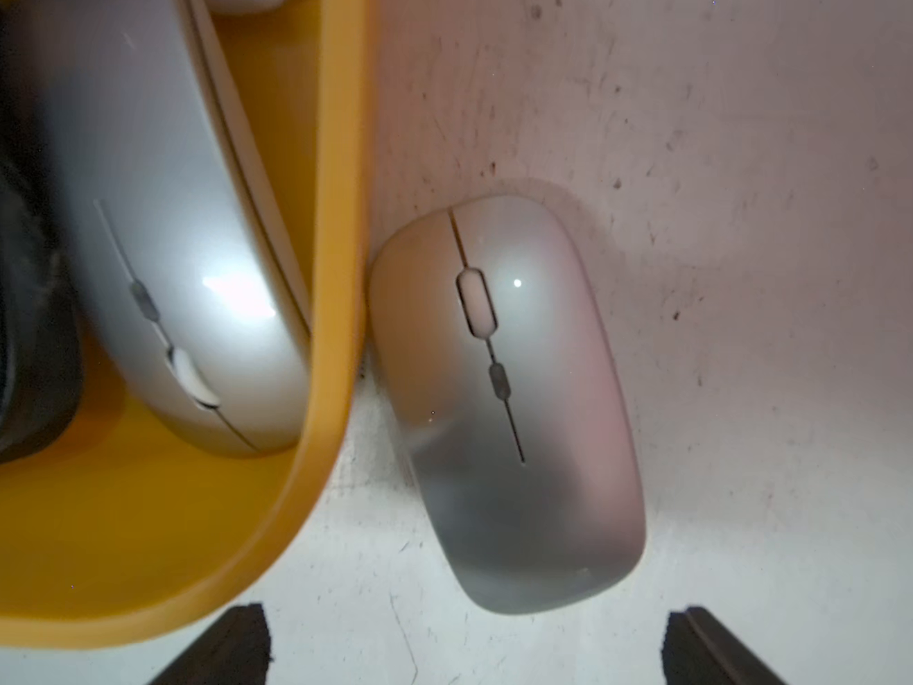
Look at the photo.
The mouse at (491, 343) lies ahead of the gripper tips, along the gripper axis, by 4 centimeters.
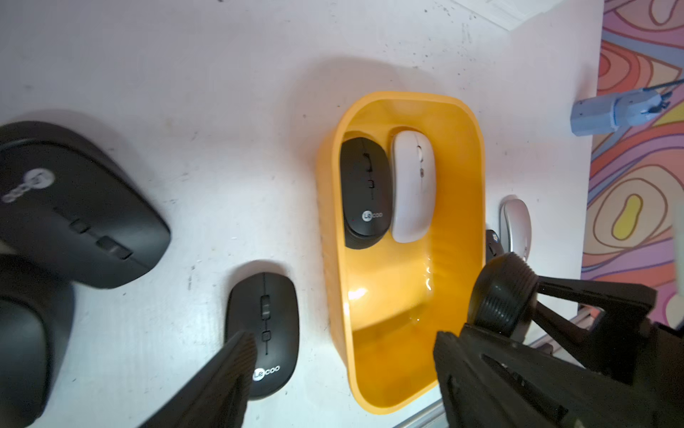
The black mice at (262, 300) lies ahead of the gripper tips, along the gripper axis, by 7 centimeters.
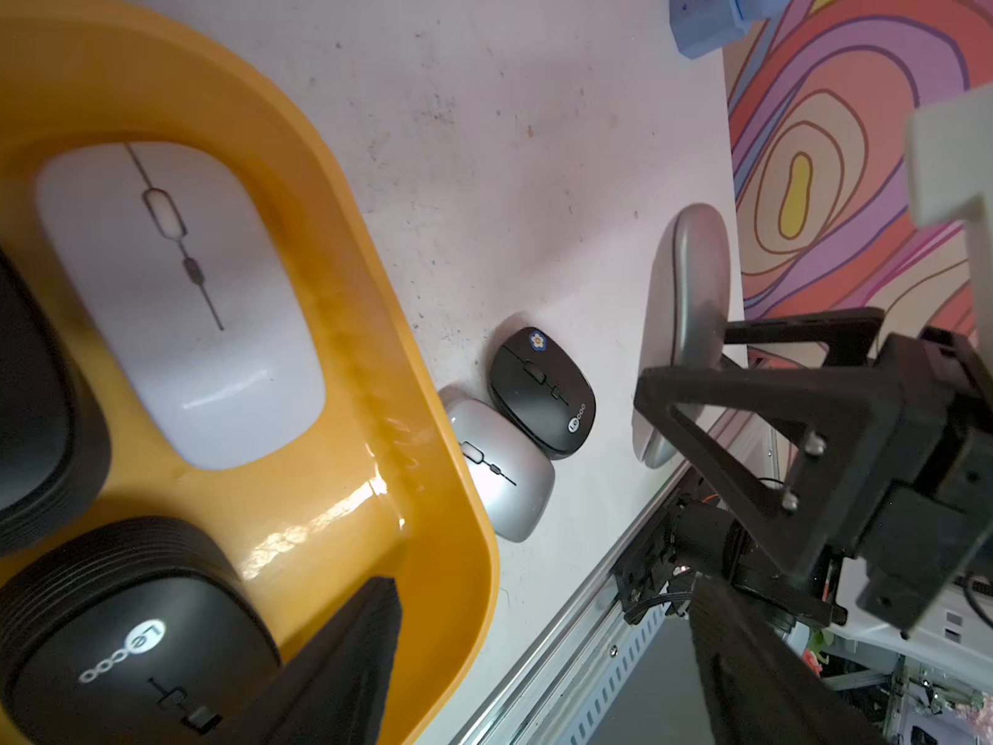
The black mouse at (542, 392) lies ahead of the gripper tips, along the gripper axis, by 16 centimeters.
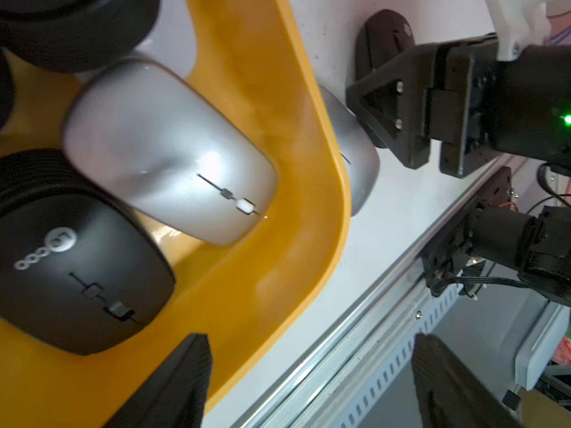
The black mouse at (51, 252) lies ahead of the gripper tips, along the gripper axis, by 3 centimeters.
